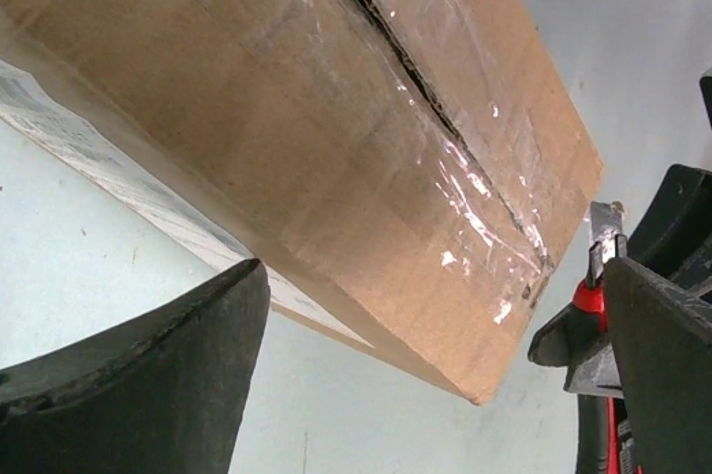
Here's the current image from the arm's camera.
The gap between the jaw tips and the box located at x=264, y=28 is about 2.8 inches.
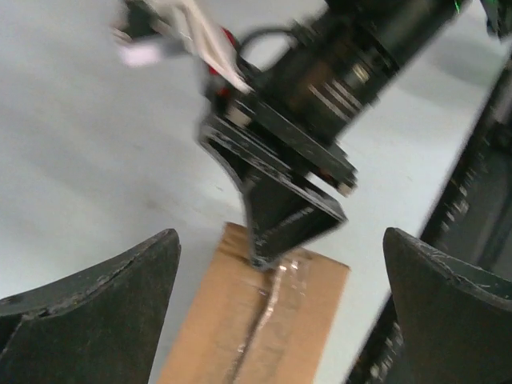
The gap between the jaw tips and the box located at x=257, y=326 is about 4.6 inches.
